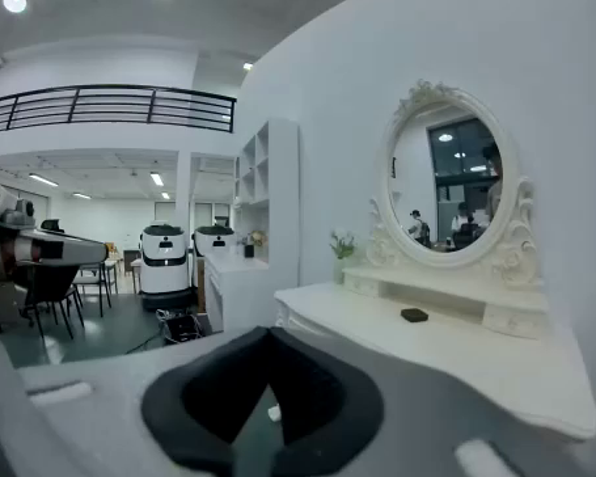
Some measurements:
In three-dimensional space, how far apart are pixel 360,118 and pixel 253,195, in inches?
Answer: 43.7 in
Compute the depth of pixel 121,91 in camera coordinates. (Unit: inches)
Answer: 85.5 in
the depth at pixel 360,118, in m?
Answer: 1.001 m
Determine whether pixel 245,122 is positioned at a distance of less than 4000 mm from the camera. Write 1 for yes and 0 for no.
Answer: 1
